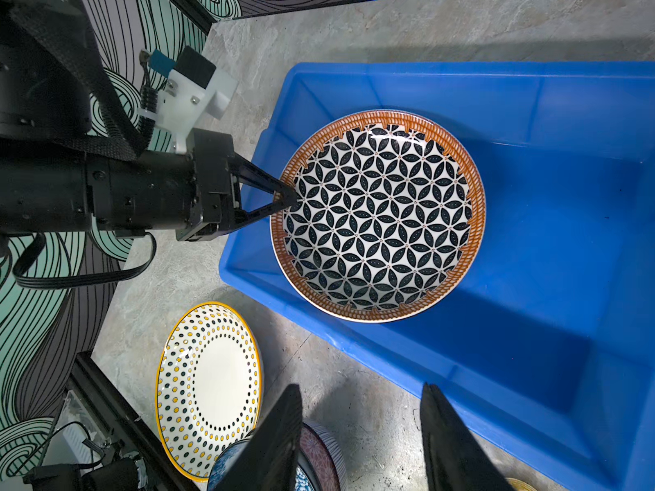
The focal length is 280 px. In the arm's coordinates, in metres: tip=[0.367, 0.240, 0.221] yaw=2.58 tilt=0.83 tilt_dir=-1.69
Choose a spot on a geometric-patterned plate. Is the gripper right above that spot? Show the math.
Geometric-patterned plate: pixel (376, 241)
Going straight down, the gripper lands at: (355, 399)
Error right in the picture ≈ -0.054 m (as if seen from straight overhead; perspective puts the point's pixel right of the landing spot)
Error up in the picture ≈ 0.099 m
Picture right, in the arm's axes = (cos(yaw), sin(yaw)) = (cos(2.58), sin(2.58)) = (-0.846, 0.533)
Picture up, in the arm's axes = (-sin(yaw), cos(yaw)) = (-0.533, -0.846)
Move = error right × picture right + error up × picture up = -0.054 × (-0.846, 0.533) + 0.099 × (-0.533, -0.846) = (-0.007, -0.113) m
Target = tip + move = (0.367, 0.240) + (-0.007, -0.113) = (0.360, 0.127) m
Distance to move = √((-0.007)² + (-0.113)²) = 0.113 m
Lined up (within 0.02 m)? 0.113 ≥ 0.02, so no
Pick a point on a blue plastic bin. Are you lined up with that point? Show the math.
Blue plastic bin: pixel (565, 341)
Going straight down, the gripper lands at: (355, 399)
Error right in the picture ≈ 0.101 m
Error up in the picture ≈ 0.007 m
Picture right, in the arm's axes = (cos(yaw), sin(yaw)) = (cos(2.58), sin(2.58)) = (-0.846, 0.533)
Picture up, in the arm's axes = (-sin(yaw), cos(yaw)) = (-0.533, -0.846)
Move = error right × picture right + error up × picture up = 0.101 × (-0.846, 0.533) + 0.007 × (-0.533, -0.846) = (-0.089, 0.048) m
Target = tip + move = (0.367, 0.240) + (-0.089, 0.048) = (0.278, 0.288) m
Distance to move = √((-0.089)² + 0.048²) = 0.101 m
Lined up (within 0.02 m)? 0.101 ≥ 0.02, so no
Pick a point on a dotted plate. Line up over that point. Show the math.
Dotted plate: pixel (210, 381)
Going straight down, the gripper lands at: (355, 399)
Error right in the picture ≈ -0.338 m
Error up in the picture ≈ -0.056 m (as if seen from straight overhead; perspective puts the point's pixel above the landing spot)
Picture right, in the arm's axes = (cos(yaw), sin(yaw)) = (cos(2.58), sin(2.58)) = (-0.846, 0.533)
Picture up, in the arm's axes = (-sin(yaw), cos(yaw)) = (-0.533, -0.846)
Move = error right × picture right + error up × picture up = -0.338 × (-0.846, 0.533) + (-0.056) × (-0.533, -0.846) = (0.316, -0.133) m
Target = tip + move = (0.367, 0.240) + (0.316, -0.133) = (0.683, 0.107) m
Distance to move = √(0.316² + (-0.133)²) = 0.343 m
Lined up already (within 0.02 m)? 0.343 ≥ 0.02, so no
